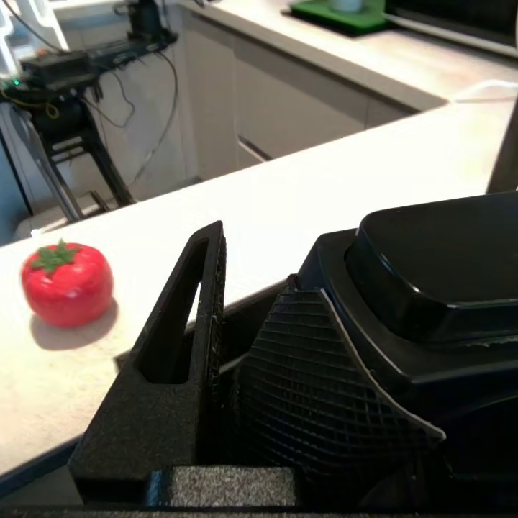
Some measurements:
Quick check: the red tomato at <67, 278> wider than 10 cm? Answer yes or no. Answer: No
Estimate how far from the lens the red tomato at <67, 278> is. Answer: The depth is 400 mm.
